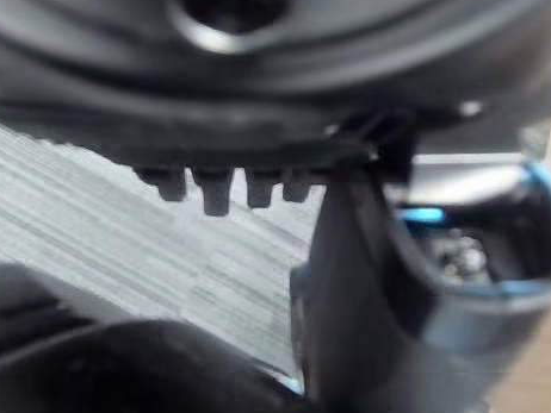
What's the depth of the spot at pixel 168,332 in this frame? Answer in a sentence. The spot at pixel 168,332 sits about 6.1 cm away.
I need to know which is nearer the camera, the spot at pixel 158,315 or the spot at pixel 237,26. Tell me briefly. The spot at pixel 237,26.
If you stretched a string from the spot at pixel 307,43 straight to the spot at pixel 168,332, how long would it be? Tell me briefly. Best guess: 5.1 cm.
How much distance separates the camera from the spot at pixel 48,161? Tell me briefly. 61.8 cm or so.
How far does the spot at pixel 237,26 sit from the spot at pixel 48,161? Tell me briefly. Looks like 70.5 cm.
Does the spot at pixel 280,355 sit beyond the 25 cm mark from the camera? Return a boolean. True
